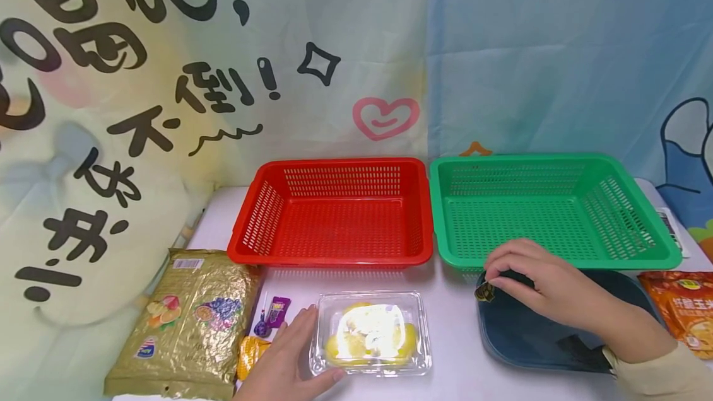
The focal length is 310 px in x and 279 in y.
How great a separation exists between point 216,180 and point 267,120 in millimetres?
257

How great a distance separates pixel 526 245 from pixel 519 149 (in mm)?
317

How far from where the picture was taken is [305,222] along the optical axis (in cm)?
67.4

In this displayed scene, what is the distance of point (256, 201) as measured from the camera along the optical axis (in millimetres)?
615

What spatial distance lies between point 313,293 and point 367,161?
0.312 metres

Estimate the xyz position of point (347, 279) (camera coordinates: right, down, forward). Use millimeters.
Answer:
(-17, 166, 585)

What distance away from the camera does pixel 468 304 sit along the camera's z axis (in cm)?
51.9

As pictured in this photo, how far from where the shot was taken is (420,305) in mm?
471

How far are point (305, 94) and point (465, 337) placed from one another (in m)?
0.527

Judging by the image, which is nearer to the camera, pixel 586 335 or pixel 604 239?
pixel 586 335

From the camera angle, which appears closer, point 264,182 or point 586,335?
point 586,335

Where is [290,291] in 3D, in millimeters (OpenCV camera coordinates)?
(-123, 188, 573)

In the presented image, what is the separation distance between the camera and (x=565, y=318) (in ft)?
1.113

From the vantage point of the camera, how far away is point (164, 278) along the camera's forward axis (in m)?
0.579

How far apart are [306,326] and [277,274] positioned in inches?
6.77

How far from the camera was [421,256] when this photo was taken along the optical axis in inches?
19.25

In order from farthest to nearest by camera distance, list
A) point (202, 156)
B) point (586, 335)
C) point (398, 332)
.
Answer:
point (202, 156), point (398, 332), point (586, 335)

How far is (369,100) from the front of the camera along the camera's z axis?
556 millimetres

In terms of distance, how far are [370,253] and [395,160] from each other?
21.4 centimetres

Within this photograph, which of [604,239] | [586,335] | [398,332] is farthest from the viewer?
[604,239]

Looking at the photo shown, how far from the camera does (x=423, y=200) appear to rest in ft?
1.837

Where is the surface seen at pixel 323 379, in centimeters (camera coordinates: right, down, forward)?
(-4.3, 26.2, 40.1)
